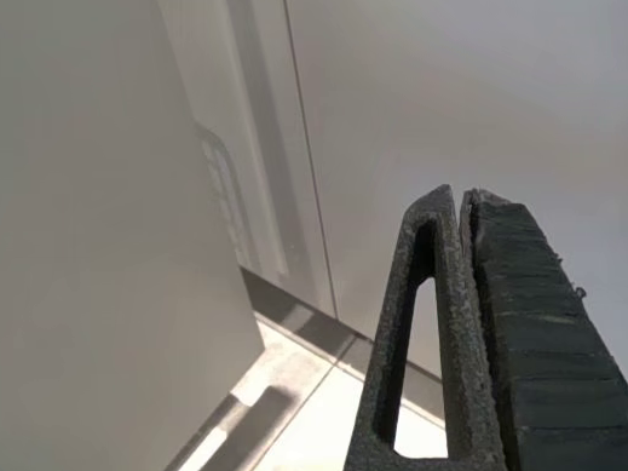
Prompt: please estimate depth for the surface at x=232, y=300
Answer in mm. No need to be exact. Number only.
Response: 715

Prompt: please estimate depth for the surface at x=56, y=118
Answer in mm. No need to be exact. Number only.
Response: 459

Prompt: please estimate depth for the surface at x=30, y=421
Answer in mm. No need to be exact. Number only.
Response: 561

